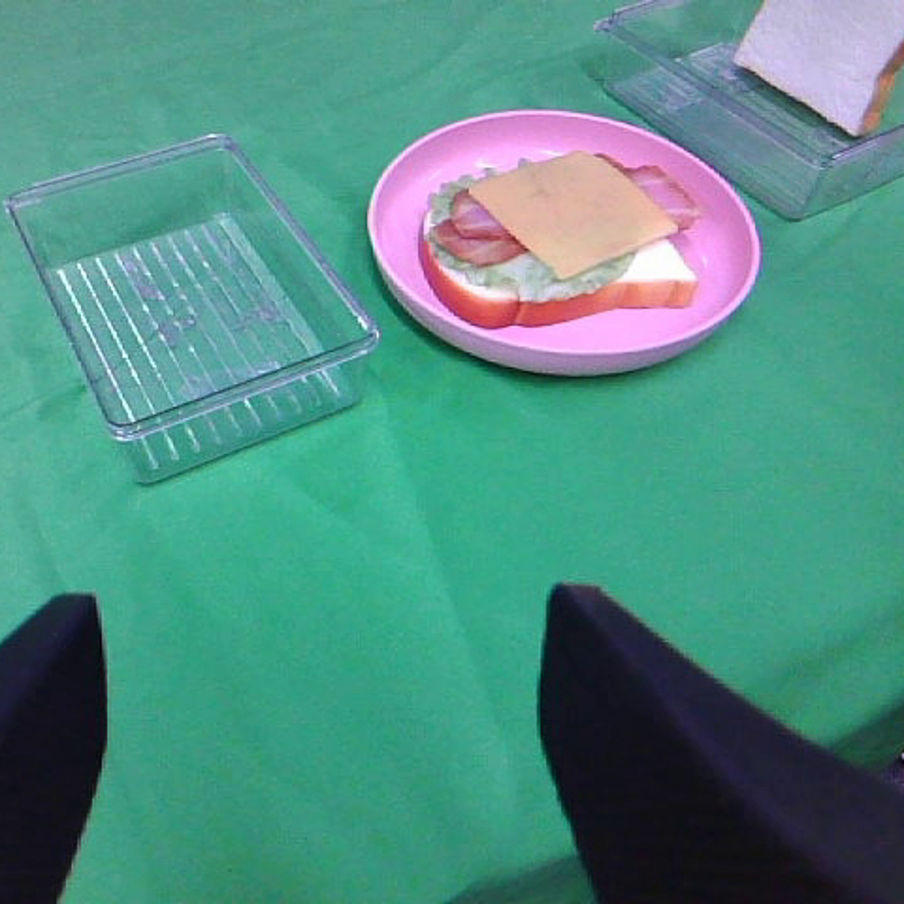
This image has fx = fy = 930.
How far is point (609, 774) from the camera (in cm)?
9.9
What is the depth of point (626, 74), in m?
0.635
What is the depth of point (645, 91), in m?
0.625
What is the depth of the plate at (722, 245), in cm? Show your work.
Real size ≈ 20.7 cm
Opposite edges: (371, 242), (758, 242)
Size in the image = 758 - 371 = 387 px
Depth = focal length * real size / size in the image = 930 * 20.7 / 387 = 49.7 cm
